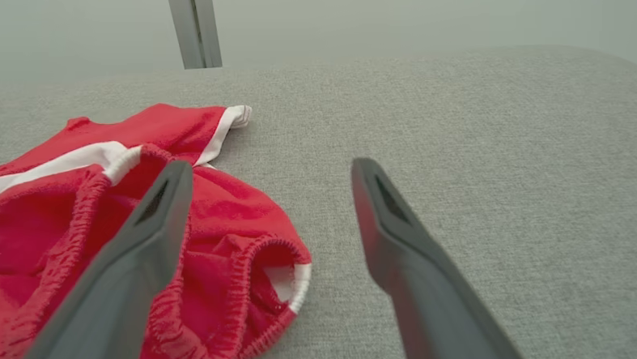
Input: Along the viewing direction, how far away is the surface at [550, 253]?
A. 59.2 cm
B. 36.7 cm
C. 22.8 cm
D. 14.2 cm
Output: C
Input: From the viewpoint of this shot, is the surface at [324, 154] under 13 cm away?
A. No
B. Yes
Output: A
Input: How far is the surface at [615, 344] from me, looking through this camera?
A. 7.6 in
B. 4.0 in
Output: A
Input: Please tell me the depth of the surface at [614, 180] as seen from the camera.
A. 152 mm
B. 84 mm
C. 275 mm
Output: C
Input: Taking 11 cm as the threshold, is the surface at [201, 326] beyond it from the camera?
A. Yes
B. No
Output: A
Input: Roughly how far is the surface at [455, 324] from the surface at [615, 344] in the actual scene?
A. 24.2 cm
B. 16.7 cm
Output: B
